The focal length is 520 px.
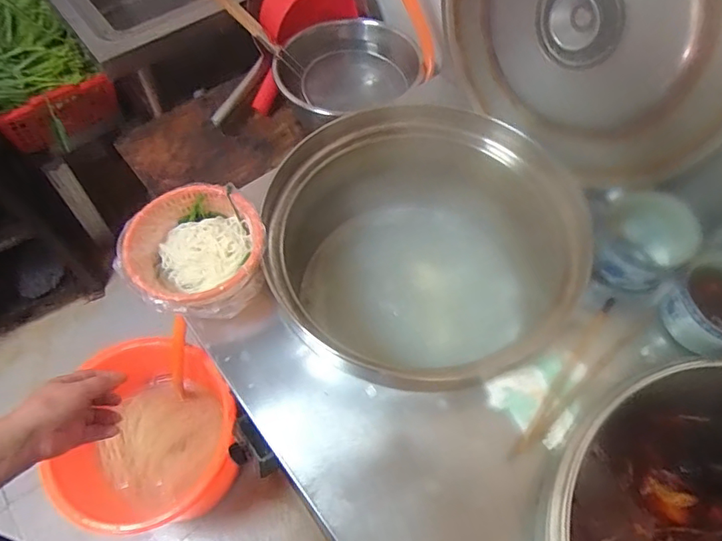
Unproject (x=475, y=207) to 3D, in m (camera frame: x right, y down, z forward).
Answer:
(0.210, -0.115, 0.959)

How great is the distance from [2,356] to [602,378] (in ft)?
6.206

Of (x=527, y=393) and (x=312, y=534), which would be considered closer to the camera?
(x=527, y=393)

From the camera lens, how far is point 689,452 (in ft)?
2.463

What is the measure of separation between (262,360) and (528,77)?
0.565 meters

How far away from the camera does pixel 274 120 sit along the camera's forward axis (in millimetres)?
1113

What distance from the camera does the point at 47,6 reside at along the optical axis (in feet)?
4.756

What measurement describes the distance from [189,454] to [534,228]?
991 mm

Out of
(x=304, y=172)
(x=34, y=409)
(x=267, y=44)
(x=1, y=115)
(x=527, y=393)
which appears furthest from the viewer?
(x=1, y=115)

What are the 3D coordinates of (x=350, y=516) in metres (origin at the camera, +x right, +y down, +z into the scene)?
(-0.013, 0.283, 0.602)

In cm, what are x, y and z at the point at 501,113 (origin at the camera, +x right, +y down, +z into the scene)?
(22.5, -25.2, 84.1)

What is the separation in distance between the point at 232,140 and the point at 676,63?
0.809m

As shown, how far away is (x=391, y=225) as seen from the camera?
1.002 m

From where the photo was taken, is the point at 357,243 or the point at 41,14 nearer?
the point at 357,243

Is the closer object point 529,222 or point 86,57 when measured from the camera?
point 529,222

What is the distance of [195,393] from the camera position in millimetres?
1373

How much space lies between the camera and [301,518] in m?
1.324

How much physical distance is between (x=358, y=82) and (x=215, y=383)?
742mm

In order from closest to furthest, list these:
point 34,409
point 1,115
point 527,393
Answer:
point 34,409 < point 527,393 < point 1,115

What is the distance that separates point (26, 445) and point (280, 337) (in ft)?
1.021

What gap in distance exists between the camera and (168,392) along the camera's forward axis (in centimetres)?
135.4

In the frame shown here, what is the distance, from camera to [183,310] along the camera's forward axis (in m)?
0.681

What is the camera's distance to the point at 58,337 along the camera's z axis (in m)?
1.784
